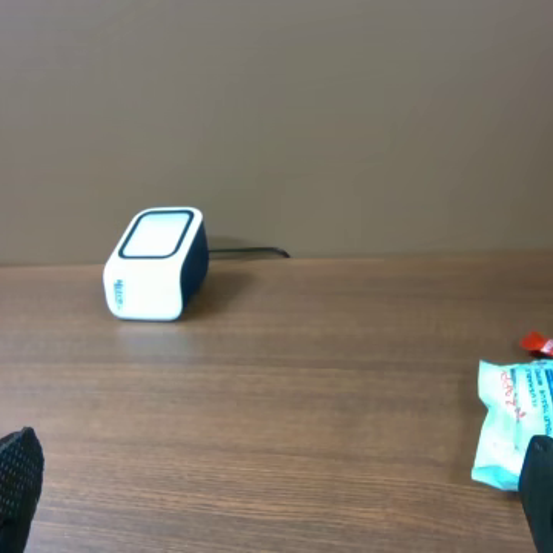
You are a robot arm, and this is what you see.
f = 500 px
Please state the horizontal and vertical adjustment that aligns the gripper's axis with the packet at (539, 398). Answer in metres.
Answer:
Right: 0.172 metres, down: 0.142 metres.
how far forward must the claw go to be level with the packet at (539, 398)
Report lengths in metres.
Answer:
0.197 metres.
